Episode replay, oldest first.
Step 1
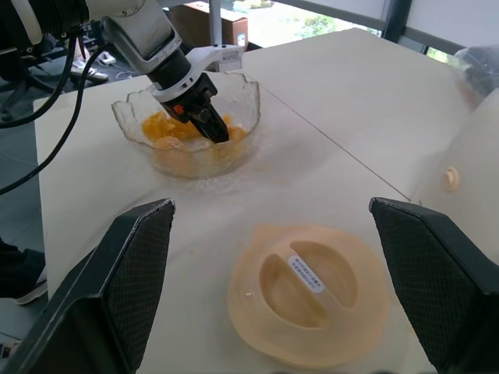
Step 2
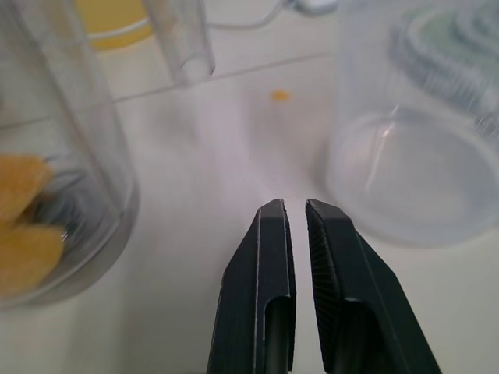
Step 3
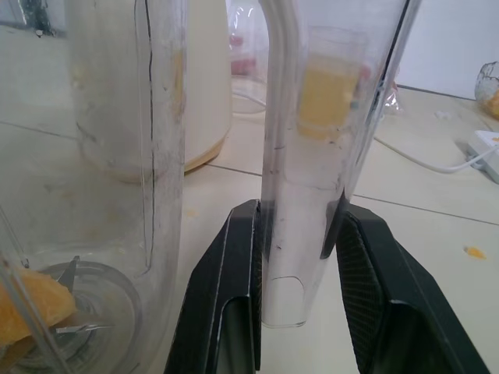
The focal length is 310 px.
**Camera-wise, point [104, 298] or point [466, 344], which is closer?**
Point [466, 344]

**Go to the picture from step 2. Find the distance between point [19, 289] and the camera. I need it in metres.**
0.132 m

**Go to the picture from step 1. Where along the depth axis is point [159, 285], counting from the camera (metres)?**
0.084 m

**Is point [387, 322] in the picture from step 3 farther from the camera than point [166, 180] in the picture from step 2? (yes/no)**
No

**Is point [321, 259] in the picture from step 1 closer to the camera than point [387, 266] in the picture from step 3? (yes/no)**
No

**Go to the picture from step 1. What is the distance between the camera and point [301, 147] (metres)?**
0.437 m

